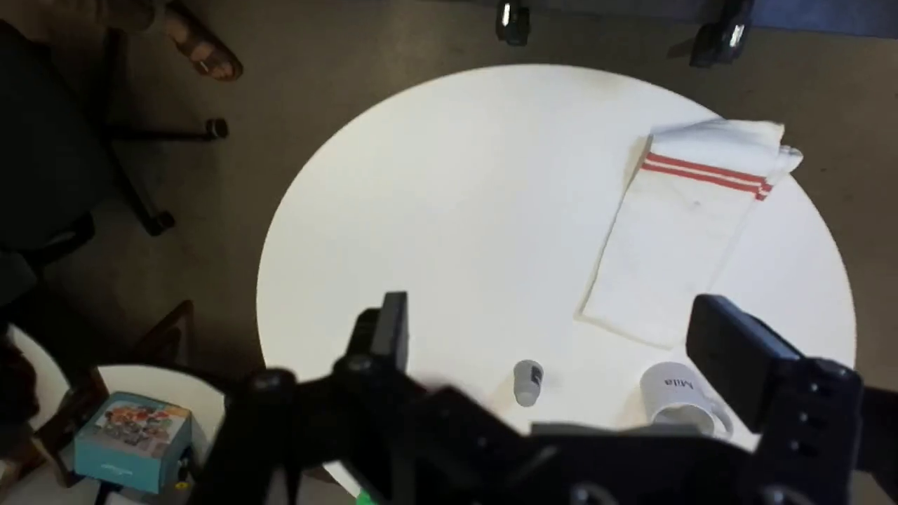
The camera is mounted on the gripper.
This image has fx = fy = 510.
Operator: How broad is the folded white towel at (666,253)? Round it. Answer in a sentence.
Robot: I'd estimate 6 in.
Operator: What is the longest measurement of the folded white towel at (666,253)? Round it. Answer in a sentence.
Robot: It measures roughly 13 in.
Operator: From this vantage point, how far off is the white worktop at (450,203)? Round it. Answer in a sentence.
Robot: The camera is 30 in from the white worktop at (450,203).
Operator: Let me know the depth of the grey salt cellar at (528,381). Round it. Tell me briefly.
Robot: 30 in or so.
